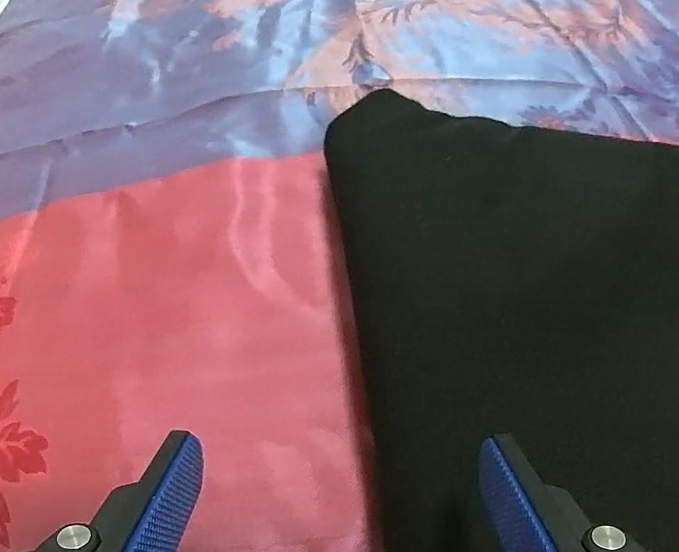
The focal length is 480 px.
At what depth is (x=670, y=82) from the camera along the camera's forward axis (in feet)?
1.16

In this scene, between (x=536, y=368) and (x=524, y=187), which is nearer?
(x=536, y=368)

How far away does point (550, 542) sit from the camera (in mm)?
76

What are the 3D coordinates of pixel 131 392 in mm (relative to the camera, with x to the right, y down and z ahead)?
(-92, 50, 196)

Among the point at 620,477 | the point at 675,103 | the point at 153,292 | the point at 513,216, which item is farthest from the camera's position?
the point at 675,103

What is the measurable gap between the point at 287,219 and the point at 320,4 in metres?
0.27

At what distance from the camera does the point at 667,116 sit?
322 millimetres

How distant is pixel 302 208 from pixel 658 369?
0.19 meters

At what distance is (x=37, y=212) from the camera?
27.1cm

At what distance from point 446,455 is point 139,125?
0.29 meters

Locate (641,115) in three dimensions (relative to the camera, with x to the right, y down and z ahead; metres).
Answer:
(0.240, -0.133, 0.319)

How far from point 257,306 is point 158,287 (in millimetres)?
55

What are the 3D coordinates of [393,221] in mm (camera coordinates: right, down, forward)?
(24, -24, 211)

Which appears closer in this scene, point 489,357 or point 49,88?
point 489,357

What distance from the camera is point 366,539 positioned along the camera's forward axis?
0.527 ft

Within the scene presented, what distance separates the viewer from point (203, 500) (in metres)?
0.17

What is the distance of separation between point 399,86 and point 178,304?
0.22 metres

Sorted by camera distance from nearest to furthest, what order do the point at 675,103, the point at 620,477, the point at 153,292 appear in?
1. the point at 620,477
2. the point at 153,292
3. the point at 675,103

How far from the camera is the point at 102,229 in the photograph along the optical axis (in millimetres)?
259

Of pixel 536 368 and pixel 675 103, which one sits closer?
pixel 536 368

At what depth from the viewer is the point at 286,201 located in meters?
0.26

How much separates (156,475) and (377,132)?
200mm

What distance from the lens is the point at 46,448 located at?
0.573 ft
